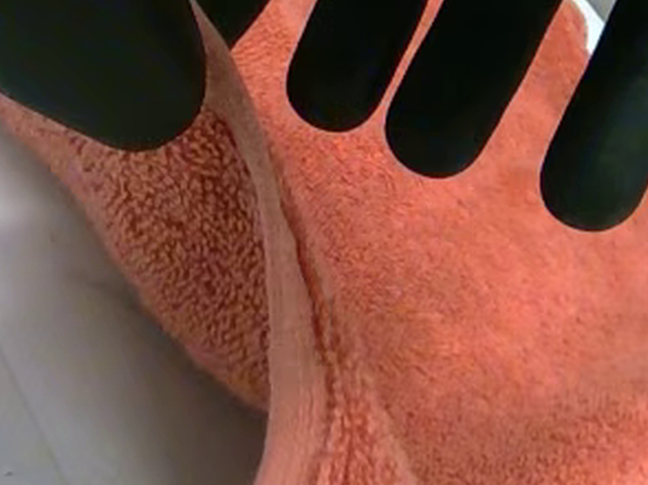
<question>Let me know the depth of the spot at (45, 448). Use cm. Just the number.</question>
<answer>16.8</answer>
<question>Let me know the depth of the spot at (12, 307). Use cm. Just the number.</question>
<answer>17.9</answer>
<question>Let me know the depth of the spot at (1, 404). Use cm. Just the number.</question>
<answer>16.8</answer>
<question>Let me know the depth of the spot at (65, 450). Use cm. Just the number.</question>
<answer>17.0</answer>
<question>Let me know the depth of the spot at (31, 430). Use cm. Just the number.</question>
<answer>16.8</answer>
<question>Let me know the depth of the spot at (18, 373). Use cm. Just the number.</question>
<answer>17.3</answer>
